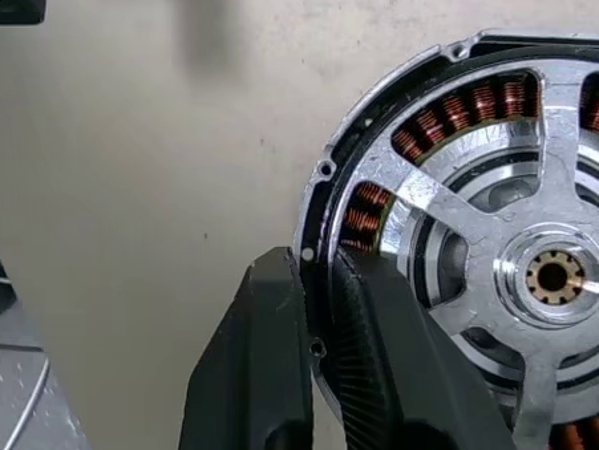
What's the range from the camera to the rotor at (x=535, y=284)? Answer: Looks like 9.1 cm.
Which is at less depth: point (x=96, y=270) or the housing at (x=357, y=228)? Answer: The housing at (x=357, y=228) is closer.
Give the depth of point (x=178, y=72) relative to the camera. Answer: It's 14.1 cm away.
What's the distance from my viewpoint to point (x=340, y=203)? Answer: That's 9.6 cm.
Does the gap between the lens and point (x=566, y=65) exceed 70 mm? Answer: Yes.
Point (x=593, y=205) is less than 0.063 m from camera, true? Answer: No.
